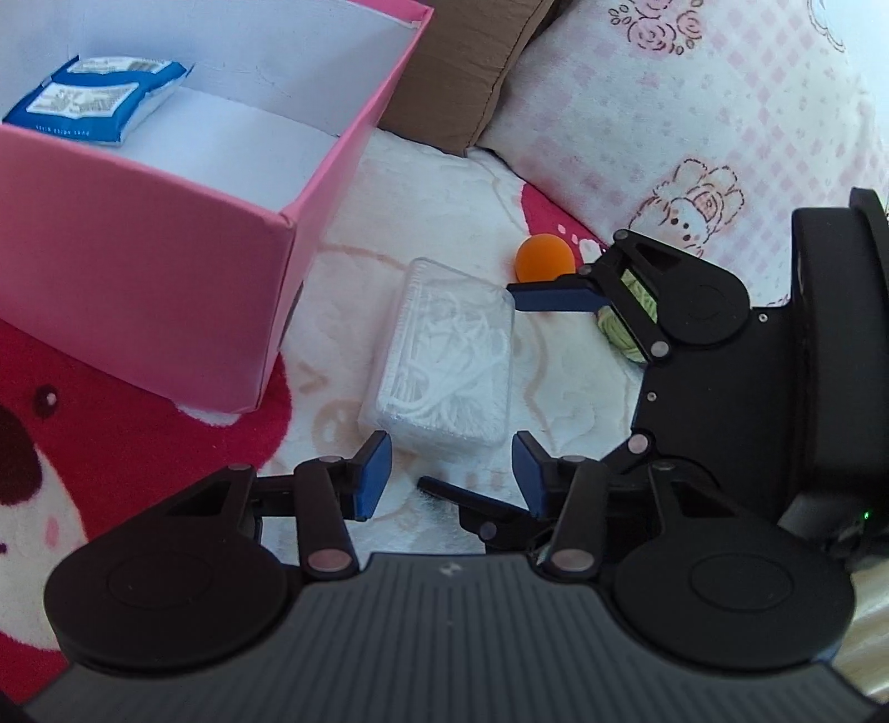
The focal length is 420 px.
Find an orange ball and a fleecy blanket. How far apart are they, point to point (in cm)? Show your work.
Orange ball: pixel (543, 256), depth ≈ 25.3 cm
Fleecy blanket: pixel (556, 390), depth ≈ 23.3 cm
Difference across the image ≈ 8.2 cm
Depth difference = 25.3 − 23.3 = 2.0 cm
Total distance = √(difference across the image² + depth difference²) = √(8.2² + 2.0²) = 8.4 cm
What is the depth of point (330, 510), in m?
0.08
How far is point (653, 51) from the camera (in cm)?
23.2
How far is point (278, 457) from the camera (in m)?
0.15
